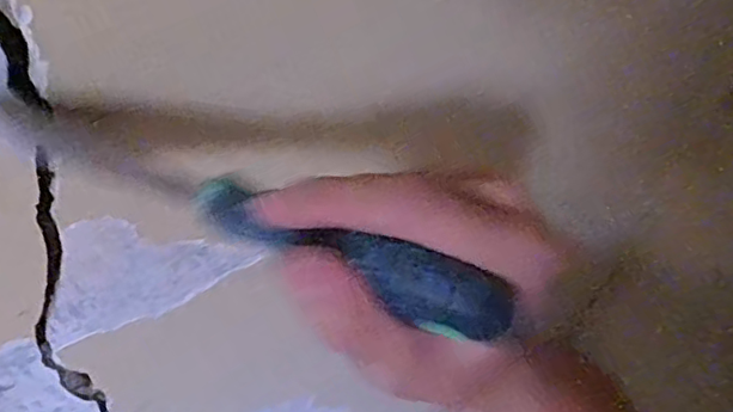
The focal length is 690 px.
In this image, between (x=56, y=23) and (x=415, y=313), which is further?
(x=56, y=23)

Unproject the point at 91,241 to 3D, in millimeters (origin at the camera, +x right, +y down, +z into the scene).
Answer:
(-135, 18, 339)

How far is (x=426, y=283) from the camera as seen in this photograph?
0.21 meters

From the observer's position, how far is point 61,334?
0.39m

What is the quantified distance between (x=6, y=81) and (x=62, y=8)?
1.50 inches

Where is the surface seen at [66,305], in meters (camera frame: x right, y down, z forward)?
(-0.162, 0.054, 0.374)

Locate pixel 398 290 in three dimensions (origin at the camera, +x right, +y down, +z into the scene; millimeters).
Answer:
(10, 26, 210)

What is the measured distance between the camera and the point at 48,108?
26.4 cm

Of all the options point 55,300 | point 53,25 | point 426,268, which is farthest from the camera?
point 55,300

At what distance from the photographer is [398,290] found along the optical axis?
21.0cm

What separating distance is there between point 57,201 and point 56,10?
107 mm

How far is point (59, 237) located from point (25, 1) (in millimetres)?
137

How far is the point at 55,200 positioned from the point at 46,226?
0.02m

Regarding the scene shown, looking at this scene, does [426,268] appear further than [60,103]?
No

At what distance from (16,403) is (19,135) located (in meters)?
0.25

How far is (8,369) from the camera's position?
0.41 metres

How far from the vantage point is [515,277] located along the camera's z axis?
212mm

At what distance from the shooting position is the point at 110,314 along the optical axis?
39.8 centimetres

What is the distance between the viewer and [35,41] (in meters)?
0.24

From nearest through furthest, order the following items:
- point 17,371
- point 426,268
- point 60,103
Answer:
1. point 426,268
2. point 60,103
3. point 17,371

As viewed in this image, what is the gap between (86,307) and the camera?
0.38 m

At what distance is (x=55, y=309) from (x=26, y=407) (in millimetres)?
124

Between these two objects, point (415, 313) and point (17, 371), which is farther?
point (17, 371)
